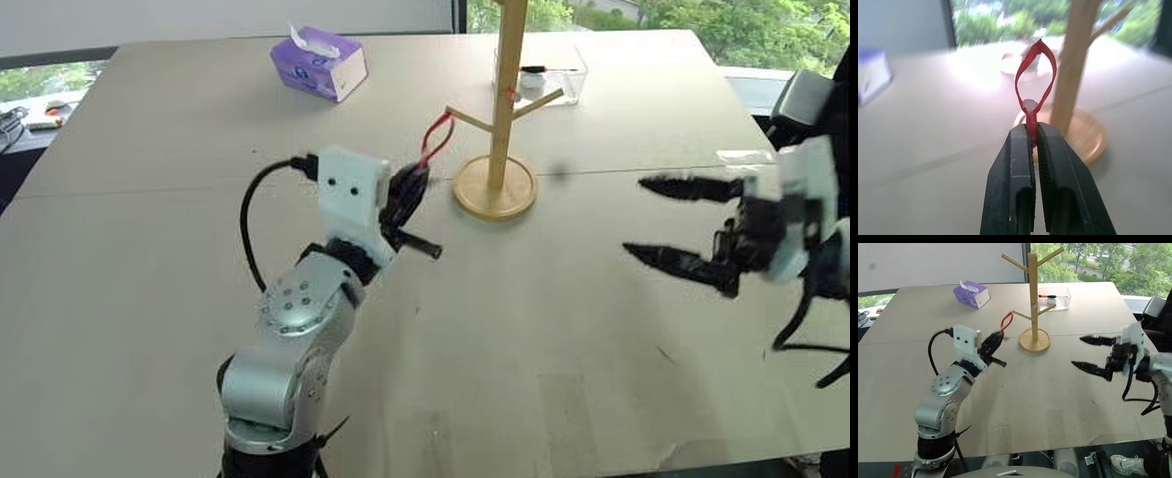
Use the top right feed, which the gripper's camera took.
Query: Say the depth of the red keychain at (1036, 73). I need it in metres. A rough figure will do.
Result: approximately 0.49 metres
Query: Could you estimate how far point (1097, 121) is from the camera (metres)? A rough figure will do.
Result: approximately 0.32 metres
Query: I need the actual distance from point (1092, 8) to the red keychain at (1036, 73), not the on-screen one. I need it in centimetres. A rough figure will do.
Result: approximately 31 centimetres
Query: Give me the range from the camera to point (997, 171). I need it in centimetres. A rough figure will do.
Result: approximately 7 centimetres
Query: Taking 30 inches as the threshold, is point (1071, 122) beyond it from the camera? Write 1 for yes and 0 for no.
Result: 0
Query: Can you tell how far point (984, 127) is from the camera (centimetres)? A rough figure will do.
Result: approximately 32 centimetres
